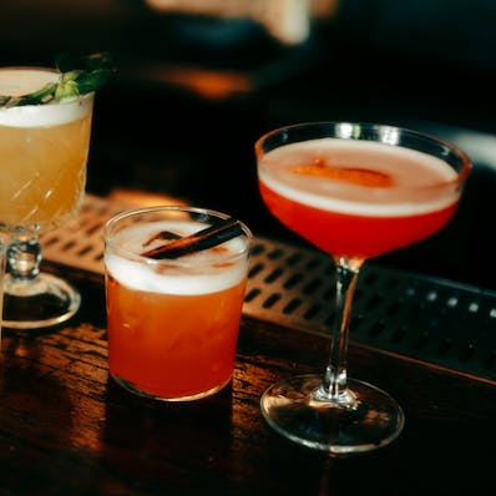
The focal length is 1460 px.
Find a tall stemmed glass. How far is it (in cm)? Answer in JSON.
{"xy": [353, 229], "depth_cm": 68.4}
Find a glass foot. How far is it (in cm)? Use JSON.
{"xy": [330, 416], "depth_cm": 72.6}
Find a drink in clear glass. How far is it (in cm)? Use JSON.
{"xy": [25, 180], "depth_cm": 82.1}
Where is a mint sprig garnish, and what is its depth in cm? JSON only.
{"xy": [55, 90], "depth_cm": 78.9}
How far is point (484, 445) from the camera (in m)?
0.704
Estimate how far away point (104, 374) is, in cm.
75.8
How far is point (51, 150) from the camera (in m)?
0.813
